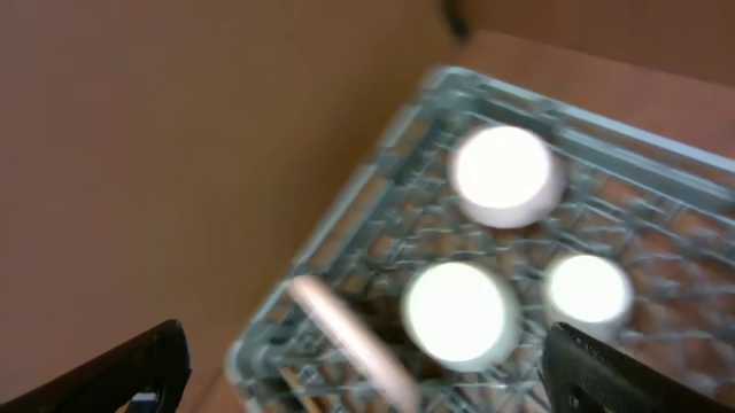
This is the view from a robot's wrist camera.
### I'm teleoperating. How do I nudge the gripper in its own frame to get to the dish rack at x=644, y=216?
Right 30.0 centimeters, down 10.5 centimeters and forward 28.7 centimeters

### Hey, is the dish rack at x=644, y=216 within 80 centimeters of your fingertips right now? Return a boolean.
True

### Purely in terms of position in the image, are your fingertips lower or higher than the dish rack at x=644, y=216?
Lower

